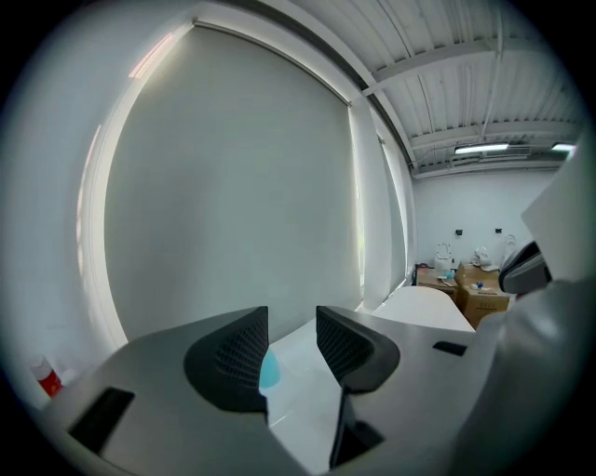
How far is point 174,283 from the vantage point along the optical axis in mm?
333

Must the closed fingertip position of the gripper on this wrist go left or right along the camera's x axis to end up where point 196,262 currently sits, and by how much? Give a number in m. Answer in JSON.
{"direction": "left", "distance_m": 0.319}

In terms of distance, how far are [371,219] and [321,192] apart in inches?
23.74

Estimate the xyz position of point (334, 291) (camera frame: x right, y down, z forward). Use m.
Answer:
(0.261, 0.363, 0.907)

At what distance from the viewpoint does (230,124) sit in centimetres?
43.1

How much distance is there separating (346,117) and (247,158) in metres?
1.280

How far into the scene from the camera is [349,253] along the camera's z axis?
1.045 m

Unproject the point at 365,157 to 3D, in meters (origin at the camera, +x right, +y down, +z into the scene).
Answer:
(0.631, -0.744, 1.106)

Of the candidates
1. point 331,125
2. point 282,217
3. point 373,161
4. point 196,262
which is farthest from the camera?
point 373,161

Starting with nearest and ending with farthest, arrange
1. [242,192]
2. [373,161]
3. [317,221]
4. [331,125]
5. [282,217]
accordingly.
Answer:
[242,192] < [282,217] < [317,221] < [331,125] < [373,161]

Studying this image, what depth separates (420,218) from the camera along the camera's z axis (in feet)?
9.091

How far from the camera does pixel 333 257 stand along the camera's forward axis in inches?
35.00

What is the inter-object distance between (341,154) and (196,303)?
126.6 cm

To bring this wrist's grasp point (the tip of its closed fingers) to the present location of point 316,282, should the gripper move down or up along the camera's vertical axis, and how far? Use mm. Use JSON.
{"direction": "down", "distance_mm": 195}

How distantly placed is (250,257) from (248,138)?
480mm

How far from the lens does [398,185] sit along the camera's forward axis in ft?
5.265

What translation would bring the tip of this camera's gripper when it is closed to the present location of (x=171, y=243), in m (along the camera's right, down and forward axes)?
(-0.374, -0.040, 0.222)

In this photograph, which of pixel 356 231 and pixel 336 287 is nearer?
pixel 336 287

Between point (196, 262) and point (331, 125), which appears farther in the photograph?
point (331, 125)

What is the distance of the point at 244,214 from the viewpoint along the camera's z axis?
493 millimetres

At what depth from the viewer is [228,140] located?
435 millimetres

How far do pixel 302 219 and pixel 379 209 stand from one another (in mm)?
807

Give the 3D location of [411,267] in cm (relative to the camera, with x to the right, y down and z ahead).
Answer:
(195.8, 49.5, 198.5)

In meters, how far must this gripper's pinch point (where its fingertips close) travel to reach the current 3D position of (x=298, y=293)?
0.610

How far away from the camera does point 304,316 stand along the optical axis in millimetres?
705

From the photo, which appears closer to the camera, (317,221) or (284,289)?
(284,289)

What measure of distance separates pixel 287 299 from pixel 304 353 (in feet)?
0.867
